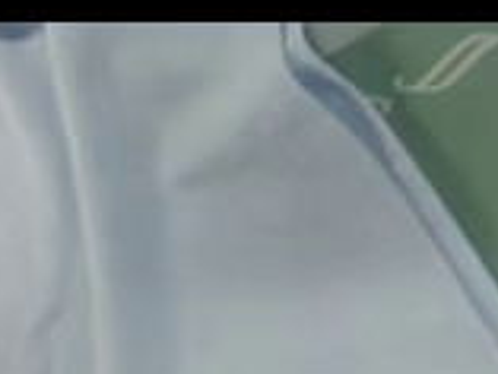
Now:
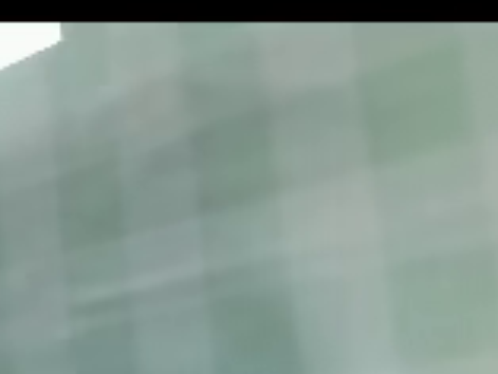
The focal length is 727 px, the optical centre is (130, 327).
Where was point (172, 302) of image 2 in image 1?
out of view
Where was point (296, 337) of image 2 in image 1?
out of view
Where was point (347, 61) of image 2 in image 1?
out of view
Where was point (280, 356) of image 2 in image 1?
out of view
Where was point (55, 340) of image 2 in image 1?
out of view
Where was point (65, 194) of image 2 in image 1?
out of view
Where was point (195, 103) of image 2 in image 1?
out of view
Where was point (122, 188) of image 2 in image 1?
out of view
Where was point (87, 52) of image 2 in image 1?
out of view
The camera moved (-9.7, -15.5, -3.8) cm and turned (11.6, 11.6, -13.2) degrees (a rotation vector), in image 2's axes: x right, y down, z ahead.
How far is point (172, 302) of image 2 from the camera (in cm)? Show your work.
In image 1: out of view, so can't triangulate
Depth by eye ≈ 34.9 cm
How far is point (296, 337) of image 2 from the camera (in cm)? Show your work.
In image 1: out of view, so can't triangulate
Depth by eye ≈ 31.5 cm
